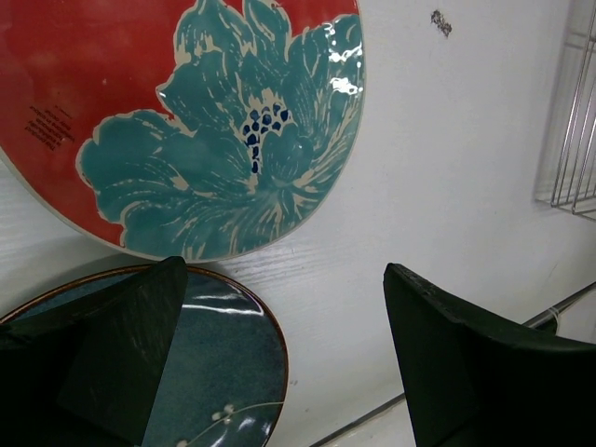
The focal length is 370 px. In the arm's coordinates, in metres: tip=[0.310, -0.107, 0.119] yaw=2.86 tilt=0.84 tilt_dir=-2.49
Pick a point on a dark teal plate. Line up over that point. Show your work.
Dark teal plate: at (209, 368)
Going straight down, the gripper lands at: (208, 225)
Offset right in the image ≈ 0.000 m
Offset up in the image ≈ -0.108 m
Image right, in the arm's axes = (cos(yaw), sin(yaw)) = (cos(2.86), sin(2.86)) = (-0.961, 0.278)
Image up, in the arm's axes = (-sin(yaw), cos(yaw)) = (-0.278, -0.961)
Move = offset right * image right + offset up * image up = 0.000 * (-0.961, 0.278) + (-0.108) * (-0.278, -0.961) = (0.030, 0.104) m
Target = tip + move = (0.310, -0.107) + (0.030, 0.104) = (0.340, -0.003) m
Distance to move = sqrt(0.030^2 + 0.104^2) = 0.108 m
Lined up before the move (within 0.02 m)? 0.108 >= 0.02, so no
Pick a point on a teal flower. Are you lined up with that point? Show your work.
Teal flower: at (186, 112)
Going straight down, the gripper lands at: (208, 225)
Offset right in the image ≈ -0.007 m
Offset up in the image ≈ 0.065 m
Image right, in the arm's axes = (cos(yaw), sin(yaw)) = (cos(2.86), sin(2.86)) = (-0.961, 0.278)
Image up, in the arm's axes = (-sin(yaw), cos(yaw)) = (-0.278, -0.961)
Move = offset right * image right + offset up * image up = -0.007 * (-0.961, 0.278) + 0.065 * (-0.278, -0.961) = (-0.011, -0.064) m
Target = tip + move = (0.310, -0.107) + (-0.011, -0.064) = (0.299, -0.171) m
Distance to move = sqrt((-0.011)^2 + (-0.064)^2) = 0.065 m
Lined up (within 0.02 m)? 0.065 >= 0.02, so no
